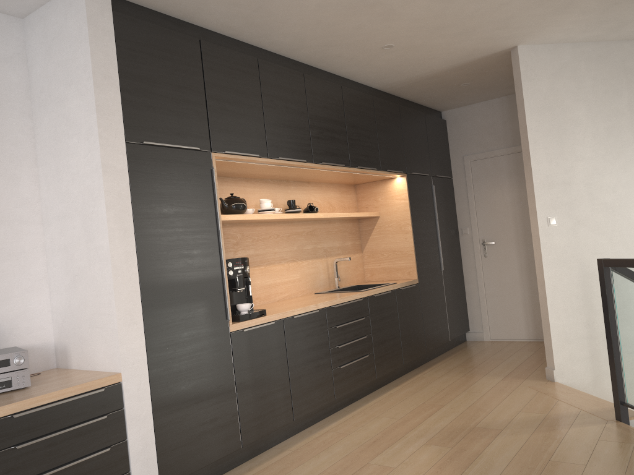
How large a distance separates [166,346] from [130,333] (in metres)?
0.24

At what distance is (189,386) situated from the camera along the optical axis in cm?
300

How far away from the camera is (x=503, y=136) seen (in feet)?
19.9

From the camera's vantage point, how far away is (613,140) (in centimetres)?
450

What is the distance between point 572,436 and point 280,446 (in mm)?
1774

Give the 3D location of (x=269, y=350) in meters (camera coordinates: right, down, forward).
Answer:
(-0.31, 0.74, 3.55)

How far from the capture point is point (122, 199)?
277 centimetres

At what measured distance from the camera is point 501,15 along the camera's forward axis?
147 inches

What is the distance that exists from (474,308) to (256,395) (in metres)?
3.66

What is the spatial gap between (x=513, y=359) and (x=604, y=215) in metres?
1.62

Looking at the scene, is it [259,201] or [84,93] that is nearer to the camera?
[84,93]

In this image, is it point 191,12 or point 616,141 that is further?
point 616,141

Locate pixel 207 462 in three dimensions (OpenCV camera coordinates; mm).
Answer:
(-607, 1251, 3052)

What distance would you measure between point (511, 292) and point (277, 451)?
362 centimetres

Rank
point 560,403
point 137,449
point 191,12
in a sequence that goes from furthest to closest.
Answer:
point 560,403
point 191,12
point 137,449

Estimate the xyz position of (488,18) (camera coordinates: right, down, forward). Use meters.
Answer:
(1.17, -1.51, 3.77)

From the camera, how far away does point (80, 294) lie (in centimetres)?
285

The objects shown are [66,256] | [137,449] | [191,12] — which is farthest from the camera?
[191,12]

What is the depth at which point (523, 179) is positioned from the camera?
5.96m

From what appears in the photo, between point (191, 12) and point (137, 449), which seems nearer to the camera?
point (137, 449)

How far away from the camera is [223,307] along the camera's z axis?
3.26m

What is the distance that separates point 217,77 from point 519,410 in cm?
299

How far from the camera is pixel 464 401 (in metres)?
4.10
